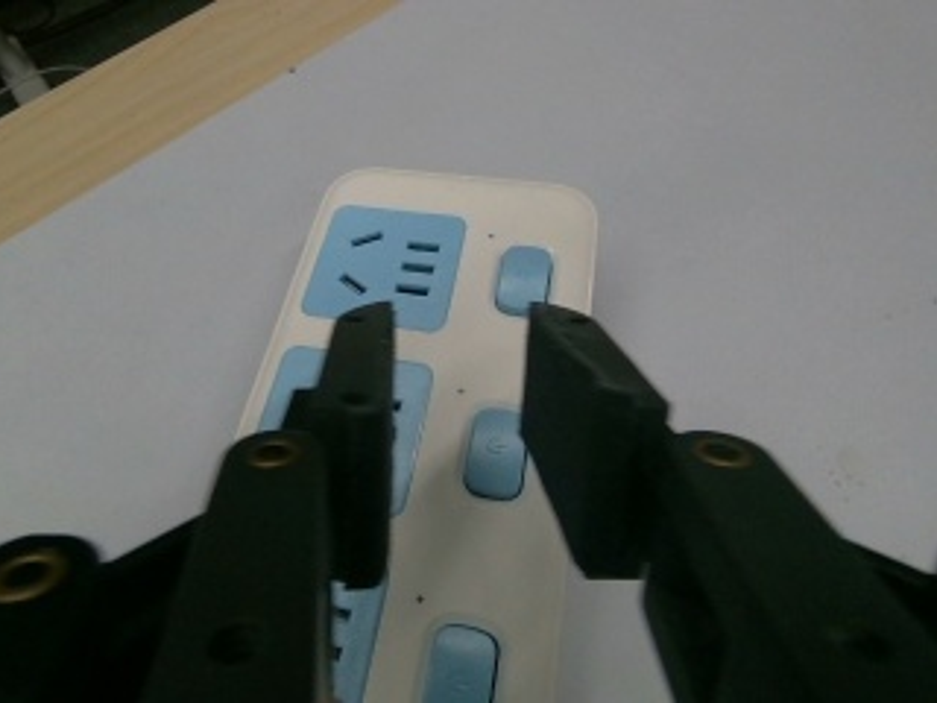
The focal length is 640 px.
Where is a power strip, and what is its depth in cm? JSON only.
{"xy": [461, 247], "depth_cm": 15.2}
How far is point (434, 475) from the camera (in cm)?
12.5
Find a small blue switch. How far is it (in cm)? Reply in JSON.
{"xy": [525, 270], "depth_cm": 14.6}
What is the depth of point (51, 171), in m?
0.251
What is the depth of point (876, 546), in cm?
13.8
